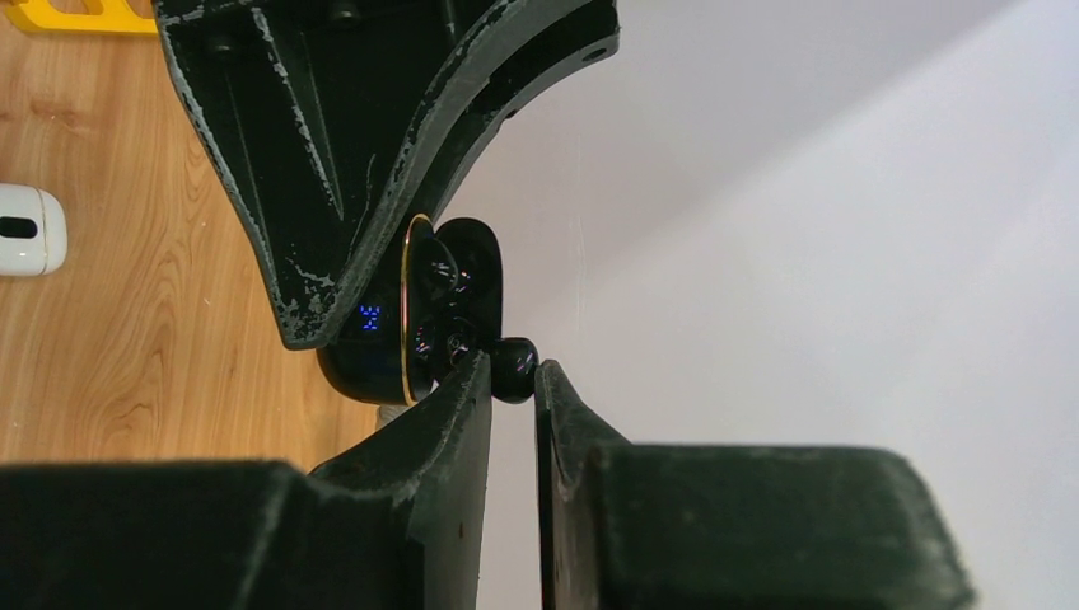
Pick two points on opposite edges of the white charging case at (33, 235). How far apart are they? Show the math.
Real span ≈ 5.2 cm
Endpoints: (33, 188), (33, 275)
Apparent span = 275 - 188 = 87 px
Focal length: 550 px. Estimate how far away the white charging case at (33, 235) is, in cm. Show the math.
Distance = focal length · real span / apparent span = 550 · 5.2 / 87 = 32.9 cm
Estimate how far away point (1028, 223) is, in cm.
52.2
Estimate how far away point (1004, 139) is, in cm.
54.1
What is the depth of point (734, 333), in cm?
59.3
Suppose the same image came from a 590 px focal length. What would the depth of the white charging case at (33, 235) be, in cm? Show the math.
Distance = focal length · real span / apparent span = 590 · 5.2 / 87 = 35.3 cm
